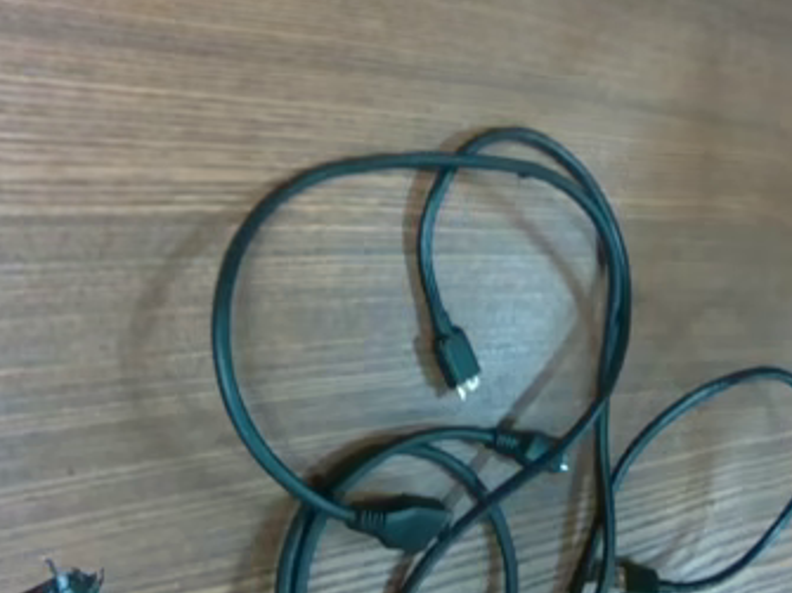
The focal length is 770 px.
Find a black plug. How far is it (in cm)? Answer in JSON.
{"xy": [407, 518], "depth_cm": 27.6}
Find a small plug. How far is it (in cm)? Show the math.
Location: (455, 348)
Edges: (446, 334), (470, 393)
Apparent size = sqrt((470 - 446)^2 + (393 - 334)^2) = 64 px
Physical size ≈ 2.7 cm
Distance from the camera = focal length * physical size / apparent size = 770 * 2.7 / 64 = 32.5 cm
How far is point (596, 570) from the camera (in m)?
0.354
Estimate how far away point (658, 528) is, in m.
0.379
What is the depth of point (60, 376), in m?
0.231
